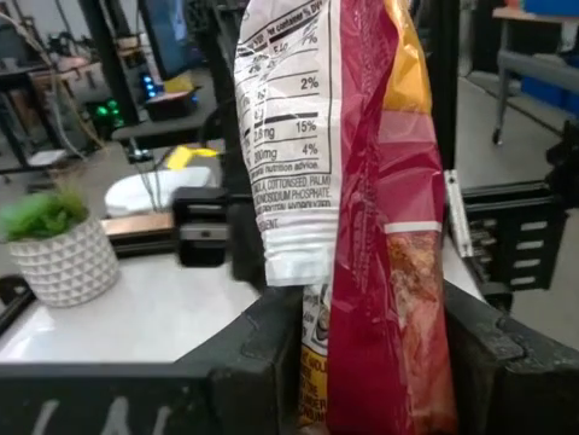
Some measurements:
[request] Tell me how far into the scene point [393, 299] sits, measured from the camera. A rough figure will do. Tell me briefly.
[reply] From where the picture was taken, point [393, 299] is about 7 centimeters away.
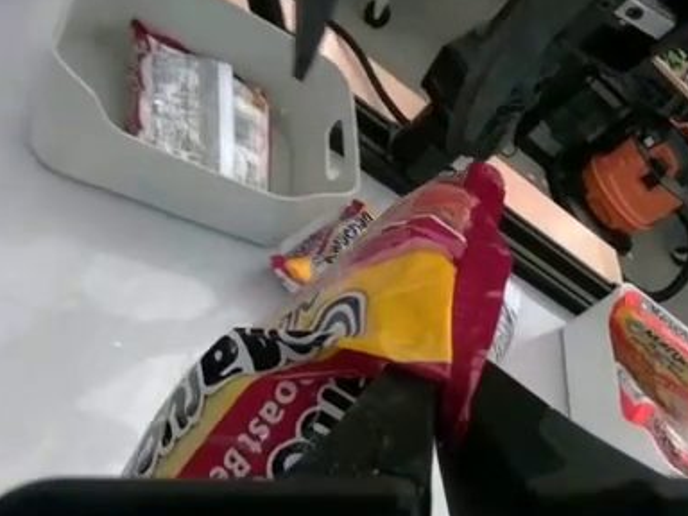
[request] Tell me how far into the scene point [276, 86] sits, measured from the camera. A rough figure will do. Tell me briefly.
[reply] From where the picture was taken, point [276, 86] is about 45 centimeters away.
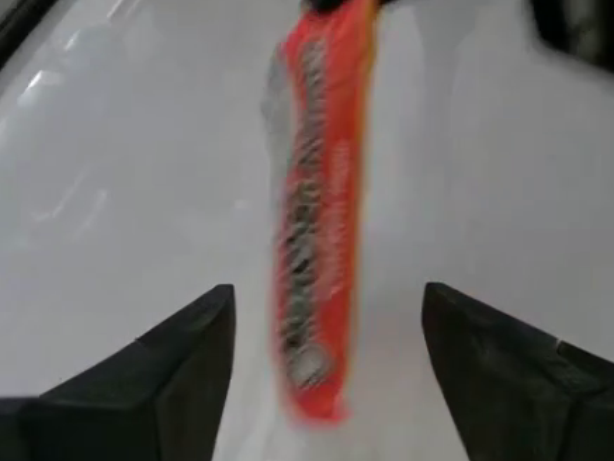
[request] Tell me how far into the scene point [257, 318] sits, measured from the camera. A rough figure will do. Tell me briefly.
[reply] From where the picture was taken, point [257, 318] is about 26 centimeters away.
